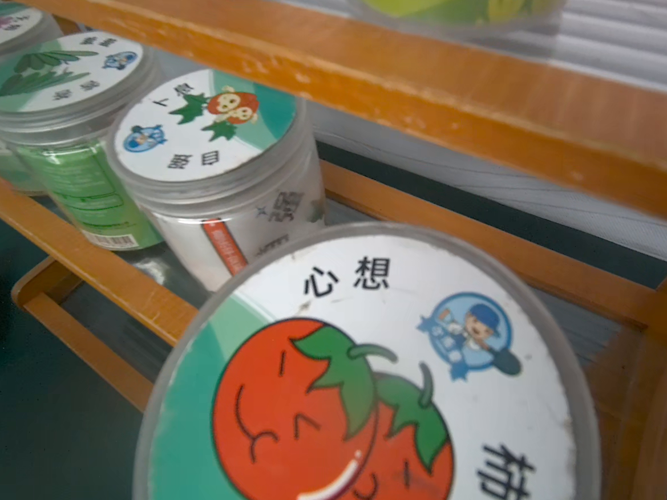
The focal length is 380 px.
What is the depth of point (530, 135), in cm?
6.3
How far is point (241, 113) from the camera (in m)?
0.162
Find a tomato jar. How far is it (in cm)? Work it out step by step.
Position in the image: (369, 447)
Edges: (142, 422), (596, 422)
Size in the image = 596 - 142 = 454 px
True size ~ 7.5 cm
Depth = focal length * true size / size in the image = 380 * 7.5 / 454 = 6.3 cm
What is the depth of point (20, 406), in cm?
35.5
